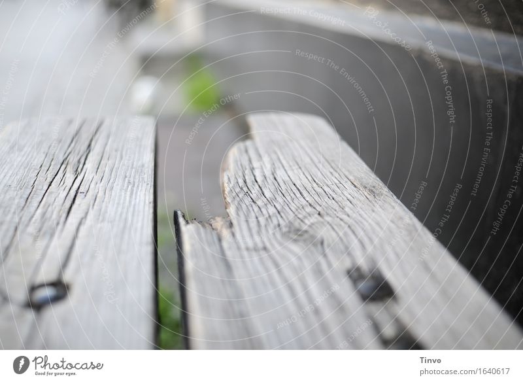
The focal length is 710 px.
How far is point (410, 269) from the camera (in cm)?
35.9
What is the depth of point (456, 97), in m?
0.507
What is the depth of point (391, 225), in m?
0.374
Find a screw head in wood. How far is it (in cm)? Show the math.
Position in the image: (46, 294)
Endpoints: (29, 300), (67, 286)
Span in pixels = √((67 − 29)² + (300 − 286)²) = 40 px
Physical span ≈ 2.0 cm
Distance = focal length × physical span ÷ span in pixels = 710 × 2.0 ÷ 40 = 35.5 cm
